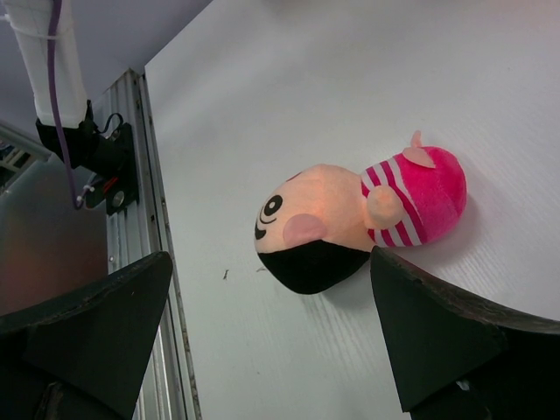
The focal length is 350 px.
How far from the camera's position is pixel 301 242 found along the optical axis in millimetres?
249

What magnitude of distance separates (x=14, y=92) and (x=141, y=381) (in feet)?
2.882

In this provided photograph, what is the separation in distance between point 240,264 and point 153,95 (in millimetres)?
447

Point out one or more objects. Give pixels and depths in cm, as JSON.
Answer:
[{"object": "black-haired doll", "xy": [350, 214], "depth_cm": 25.2}]

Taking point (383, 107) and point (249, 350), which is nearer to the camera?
point (249, 350)

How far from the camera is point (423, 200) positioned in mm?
239

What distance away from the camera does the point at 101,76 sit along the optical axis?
771 mm

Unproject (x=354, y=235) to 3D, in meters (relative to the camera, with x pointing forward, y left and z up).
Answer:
(0.253, -0.053, -0.017)

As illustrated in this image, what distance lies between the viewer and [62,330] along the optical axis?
0.075 meters

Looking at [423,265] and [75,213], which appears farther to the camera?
[75,213]

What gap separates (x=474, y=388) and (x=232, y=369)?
0.317 meters

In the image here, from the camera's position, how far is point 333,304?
1.041 feet

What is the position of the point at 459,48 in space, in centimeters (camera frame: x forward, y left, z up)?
(35.0, -18.2, 16.8)

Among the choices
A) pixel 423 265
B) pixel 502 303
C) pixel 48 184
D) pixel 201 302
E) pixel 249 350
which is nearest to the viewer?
pixel 502 303

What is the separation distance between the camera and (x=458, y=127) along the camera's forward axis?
31.9cm

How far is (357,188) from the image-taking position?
265 millimetres

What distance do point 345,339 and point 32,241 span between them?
2.303ft

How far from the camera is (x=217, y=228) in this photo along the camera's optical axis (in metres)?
0.437
